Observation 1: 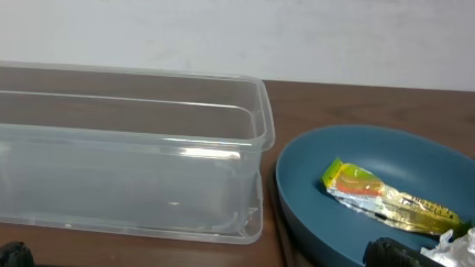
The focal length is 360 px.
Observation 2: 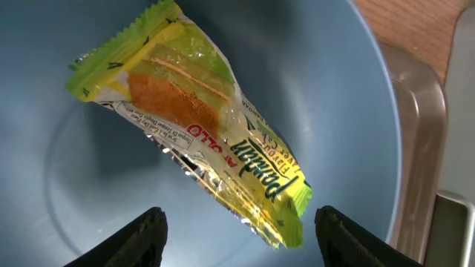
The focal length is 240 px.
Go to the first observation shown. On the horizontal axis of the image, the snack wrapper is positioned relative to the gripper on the right.
